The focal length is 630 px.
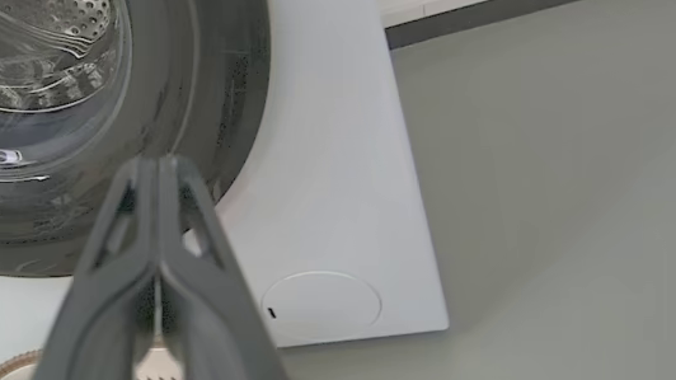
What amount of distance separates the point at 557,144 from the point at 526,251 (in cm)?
18.0

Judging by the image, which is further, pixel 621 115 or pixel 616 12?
pixel 616 12

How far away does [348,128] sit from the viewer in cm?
50.7

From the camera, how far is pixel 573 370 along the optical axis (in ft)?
2.195

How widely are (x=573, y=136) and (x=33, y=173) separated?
0.671 m

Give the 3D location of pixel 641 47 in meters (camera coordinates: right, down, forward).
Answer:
(0.403, -0.200, 0.992)

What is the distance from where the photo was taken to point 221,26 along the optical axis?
38.7 cm

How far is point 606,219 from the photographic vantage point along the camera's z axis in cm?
79.1

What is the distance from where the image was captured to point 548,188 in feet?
2.754

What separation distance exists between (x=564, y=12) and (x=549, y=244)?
481 millimetres

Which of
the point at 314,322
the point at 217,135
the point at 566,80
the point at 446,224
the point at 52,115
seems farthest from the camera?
the point at 566,80

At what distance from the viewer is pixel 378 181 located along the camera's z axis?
0.546m

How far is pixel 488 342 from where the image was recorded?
0.706 metres

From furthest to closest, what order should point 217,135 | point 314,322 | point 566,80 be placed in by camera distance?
point 566,80
point 314,322
point 217,135

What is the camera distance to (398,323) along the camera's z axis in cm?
67.8

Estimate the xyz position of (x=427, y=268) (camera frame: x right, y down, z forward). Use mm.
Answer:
(75, 70, 623)

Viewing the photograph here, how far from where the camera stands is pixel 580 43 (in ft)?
3.380

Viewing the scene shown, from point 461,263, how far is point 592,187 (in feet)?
0.589

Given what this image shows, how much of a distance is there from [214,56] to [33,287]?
14.64 inches

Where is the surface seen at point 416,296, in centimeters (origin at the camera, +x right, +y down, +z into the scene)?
(6.8, 10.0, 64.8)

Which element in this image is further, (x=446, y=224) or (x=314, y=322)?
(x=446, y=224)

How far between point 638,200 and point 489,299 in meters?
0.206
